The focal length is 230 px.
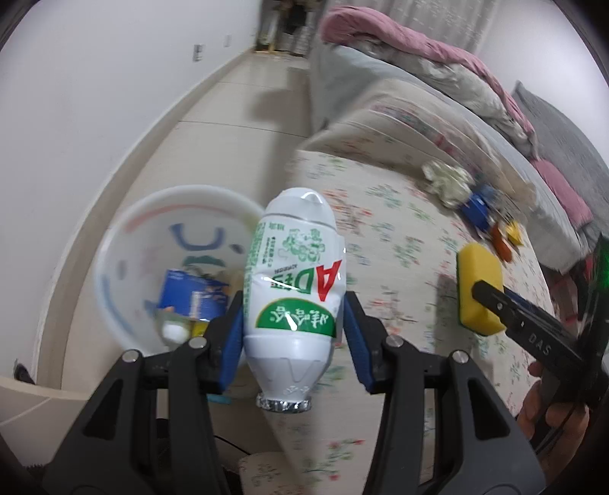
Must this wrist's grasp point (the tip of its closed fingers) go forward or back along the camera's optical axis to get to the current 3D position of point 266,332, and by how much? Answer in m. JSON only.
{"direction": "back", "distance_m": 0.037}

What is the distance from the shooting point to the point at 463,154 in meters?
0.302

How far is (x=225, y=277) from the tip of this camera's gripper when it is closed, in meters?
0.247

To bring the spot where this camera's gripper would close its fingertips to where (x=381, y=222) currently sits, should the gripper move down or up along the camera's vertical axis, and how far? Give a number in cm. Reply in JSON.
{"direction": "up", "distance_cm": 5.4}

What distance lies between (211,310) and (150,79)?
2.404ft

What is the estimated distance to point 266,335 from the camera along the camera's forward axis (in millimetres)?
93

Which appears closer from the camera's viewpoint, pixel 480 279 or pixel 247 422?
pixel 480 279

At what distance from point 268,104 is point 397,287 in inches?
45.60

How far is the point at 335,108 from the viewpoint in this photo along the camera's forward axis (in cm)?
55.1

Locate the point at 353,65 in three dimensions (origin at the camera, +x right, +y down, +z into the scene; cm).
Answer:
(13.8, -41.1, 42.8)

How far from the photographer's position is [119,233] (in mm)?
181

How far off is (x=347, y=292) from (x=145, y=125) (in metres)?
0.805

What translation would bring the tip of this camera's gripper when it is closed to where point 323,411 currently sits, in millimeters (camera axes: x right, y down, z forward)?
(20, 85, 1)

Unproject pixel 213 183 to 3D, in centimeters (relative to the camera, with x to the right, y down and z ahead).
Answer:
(-24.3, -16.7, 65.9)

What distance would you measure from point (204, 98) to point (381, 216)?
1.164 metres

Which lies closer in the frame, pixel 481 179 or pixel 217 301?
pixel 217 301

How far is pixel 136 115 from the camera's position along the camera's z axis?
1.699ft

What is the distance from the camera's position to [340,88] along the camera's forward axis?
1.729 feet

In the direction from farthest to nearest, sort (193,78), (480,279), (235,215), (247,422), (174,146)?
(193,78) > (174,146) > (247,422) > (235,215) > (480,279)

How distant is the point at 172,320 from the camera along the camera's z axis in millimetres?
265

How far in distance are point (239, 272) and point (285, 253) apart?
232 millimetres

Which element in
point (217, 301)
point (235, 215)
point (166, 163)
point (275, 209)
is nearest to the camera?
point (275, 209)

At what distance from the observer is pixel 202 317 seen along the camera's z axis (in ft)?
0.882

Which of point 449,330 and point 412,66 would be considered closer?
point 449,330

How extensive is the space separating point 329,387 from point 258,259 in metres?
0.108

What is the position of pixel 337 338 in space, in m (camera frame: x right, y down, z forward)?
(0.020, 0.048, 0.105)

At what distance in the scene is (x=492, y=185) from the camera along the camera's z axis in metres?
0.343
